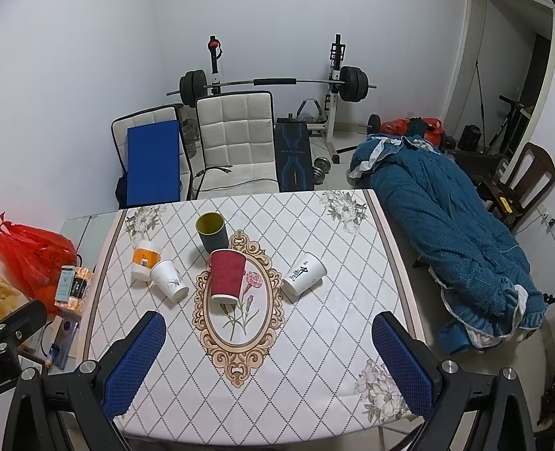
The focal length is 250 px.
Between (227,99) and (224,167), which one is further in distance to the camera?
(224,167)

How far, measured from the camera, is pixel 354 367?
0.471m

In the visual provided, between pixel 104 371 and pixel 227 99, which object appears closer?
pixel 104 371

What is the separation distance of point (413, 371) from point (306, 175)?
182.4cm

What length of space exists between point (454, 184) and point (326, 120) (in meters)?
1.388

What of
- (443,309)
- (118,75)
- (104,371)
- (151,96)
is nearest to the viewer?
(104,371)

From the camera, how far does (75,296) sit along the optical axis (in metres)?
0.504

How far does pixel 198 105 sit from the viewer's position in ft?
3.812

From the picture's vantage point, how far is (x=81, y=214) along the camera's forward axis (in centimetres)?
89.6

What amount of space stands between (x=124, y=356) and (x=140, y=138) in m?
1.368

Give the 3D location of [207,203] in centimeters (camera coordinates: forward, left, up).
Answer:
(79.3, 22.9, 7.4)

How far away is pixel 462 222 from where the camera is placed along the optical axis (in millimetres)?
1189

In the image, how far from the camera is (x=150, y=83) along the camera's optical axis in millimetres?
1541

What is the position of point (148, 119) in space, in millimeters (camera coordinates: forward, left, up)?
(1141, 694, 593)

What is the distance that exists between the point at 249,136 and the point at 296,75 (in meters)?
1.211

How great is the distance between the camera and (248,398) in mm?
429

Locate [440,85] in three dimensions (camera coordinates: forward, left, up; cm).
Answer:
(204.9, -187.4, 163.8)

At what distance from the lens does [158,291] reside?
1.927 feet

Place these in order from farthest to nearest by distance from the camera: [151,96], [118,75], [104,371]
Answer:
1. [151,96]
2. [118,75]
3. [104,371]

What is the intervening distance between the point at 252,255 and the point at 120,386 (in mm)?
604

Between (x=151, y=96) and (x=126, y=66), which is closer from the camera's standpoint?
(x=126, y=66)

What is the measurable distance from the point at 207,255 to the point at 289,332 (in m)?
0.306

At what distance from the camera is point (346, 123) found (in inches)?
99.10
